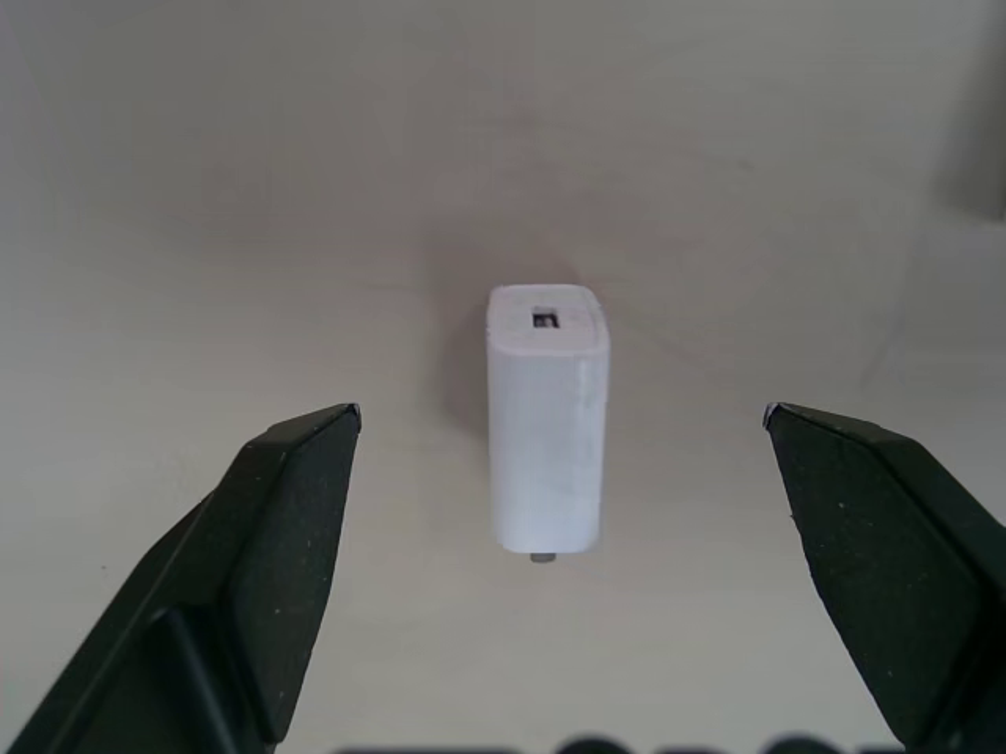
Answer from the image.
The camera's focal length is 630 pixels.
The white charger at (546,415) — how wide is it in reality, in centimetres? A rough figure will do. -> Roughly 2 centimetres
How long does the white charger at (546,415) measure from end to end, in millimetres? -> Roughly 58 millimetres
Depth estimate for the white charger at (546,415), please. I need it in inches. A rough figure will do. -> Roughly 5 inches
